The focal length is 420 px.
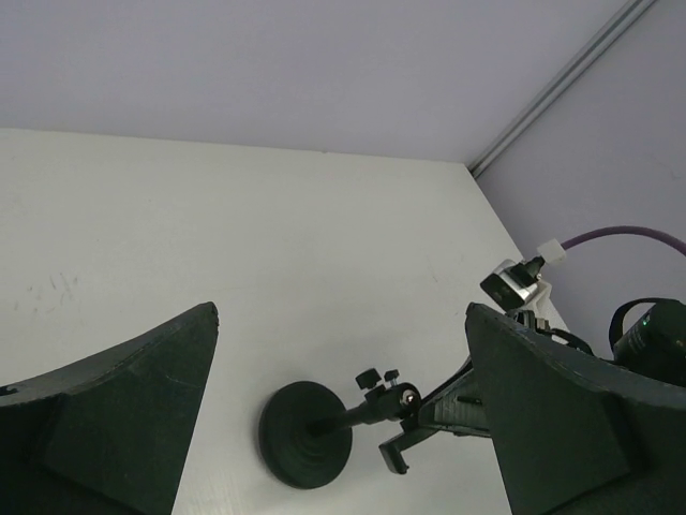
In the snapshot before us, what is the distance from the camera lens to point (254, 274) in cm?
55.7

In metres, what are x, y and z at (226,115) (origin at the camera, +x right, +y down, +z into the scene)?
(-0.178, -0.222, 0.625)

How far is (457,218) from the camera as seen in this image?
856mm

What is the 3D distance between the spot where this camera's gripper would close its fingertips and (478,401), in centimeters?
22.7

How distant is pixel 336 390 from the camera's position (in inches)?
20.53

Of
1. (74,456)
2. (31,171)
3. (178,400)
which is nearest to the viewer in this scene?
(74,456)

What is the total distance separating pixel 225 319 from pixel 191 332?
1.296ft

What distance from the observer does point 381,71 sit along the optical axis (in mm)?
662

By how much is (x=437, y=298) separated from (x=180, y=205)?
0.42 meters

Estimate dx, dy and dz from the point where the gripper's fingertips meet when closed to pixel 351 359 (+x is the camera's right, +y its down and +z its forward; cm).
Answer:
(0.8, 10.9, 40.6)

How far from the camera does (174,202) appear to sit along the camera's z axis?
557 mm

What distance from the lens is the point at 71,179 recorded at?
1.660 ft

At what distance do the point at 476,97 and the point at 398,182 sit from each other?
0.22 metres

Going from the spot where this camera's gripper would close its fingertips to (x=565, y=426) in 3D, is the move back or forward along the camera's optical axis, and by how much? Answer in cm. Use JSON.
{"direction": "back", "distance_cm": 6.7}

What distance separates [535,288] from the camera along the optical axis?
376mm

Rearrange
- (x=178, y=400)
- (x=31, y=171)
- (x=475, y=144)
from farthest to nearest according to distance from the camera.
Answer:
(x=475, y=144) > (x=31, y=171) > (x=178, y=400)

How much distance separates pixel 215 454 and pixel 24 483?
0.40 meters

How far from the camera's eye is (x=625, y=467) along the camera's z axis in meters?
0.06

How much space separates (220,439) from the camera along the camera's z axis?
16.92 inches

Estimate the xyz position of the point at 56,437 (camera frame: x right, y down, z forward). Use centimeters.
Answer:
(-4.7, 2.8, 6.7)

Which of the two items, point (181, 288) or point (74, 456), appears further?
point (181, 288)

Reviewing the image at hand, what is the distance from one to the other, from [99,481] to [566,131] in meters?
0.98

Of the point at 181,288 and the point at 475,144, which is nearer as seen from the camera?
the point at 181,288

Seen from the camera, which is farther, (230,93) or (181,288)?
(230,93)

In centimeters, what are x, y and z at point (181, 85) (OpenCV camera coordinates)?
(-21.9, -23.8, 55.5)

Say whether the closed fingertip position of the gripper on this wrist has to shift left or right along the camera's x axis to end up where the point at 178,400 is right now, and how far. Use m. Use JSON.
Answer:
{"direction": "left", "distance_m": 0.044}

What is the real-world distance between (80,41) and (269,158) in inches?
11.51
